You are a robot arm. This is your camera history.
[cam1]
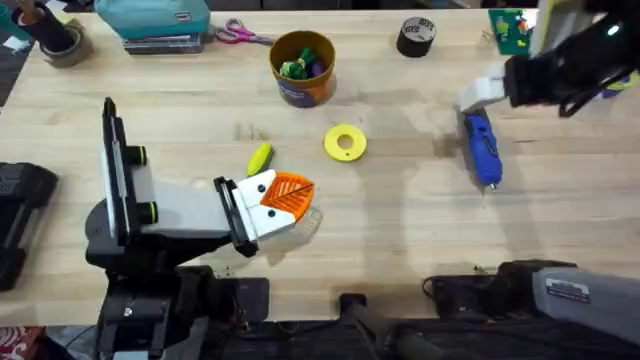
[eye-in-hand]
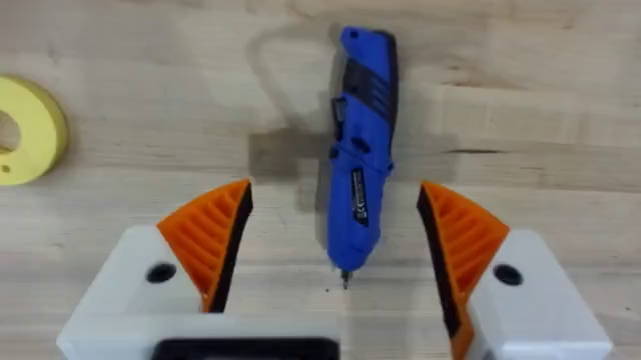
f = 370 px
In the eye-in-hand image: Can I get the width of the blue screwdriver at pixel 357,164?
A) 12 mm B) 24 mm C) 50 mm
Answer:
C) 50 mm
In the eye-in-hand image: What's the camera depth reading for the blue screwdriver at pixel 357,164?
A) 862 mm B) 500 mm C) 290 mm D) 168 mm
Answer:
C) 290 mm
